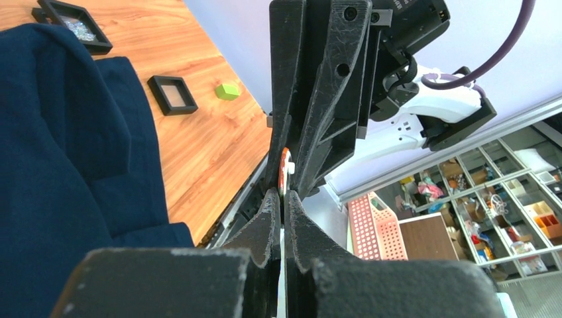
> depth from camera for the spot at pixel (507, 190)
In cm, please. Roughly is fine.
424
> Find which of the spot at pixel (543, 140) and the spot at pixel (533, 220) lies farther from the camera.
spot at pixel (543, 140)
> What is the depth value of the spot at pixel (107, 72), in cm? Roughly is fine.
43
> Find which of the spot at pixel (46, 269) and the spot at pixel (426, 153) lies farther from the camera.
spot at pixel (426, 153)
